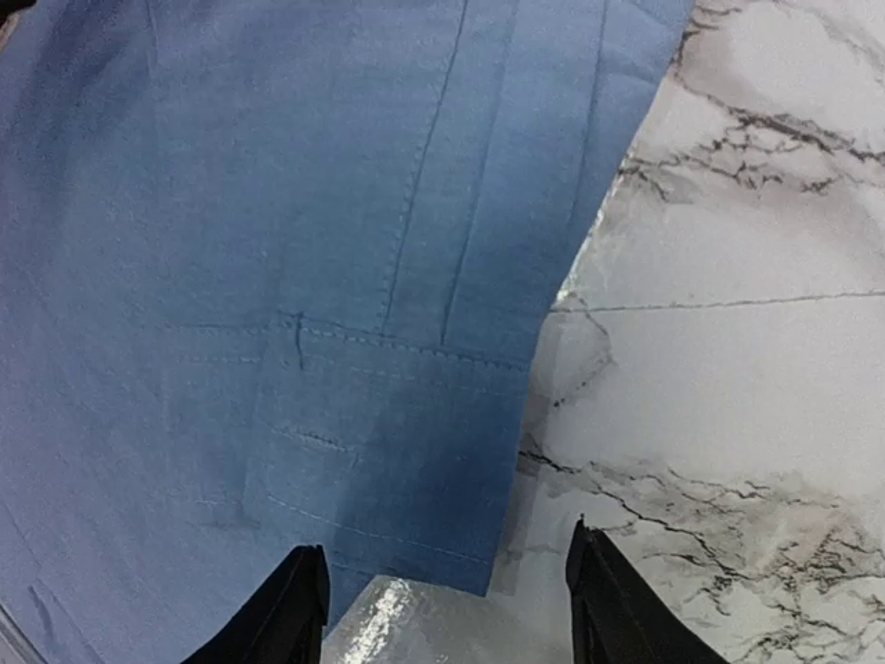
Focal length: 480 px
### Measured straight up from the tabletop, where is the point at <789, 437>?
About 0.0 in

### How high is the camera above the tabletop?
About 4.5 in

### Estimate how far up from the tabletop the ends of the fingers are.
About 0.8 in

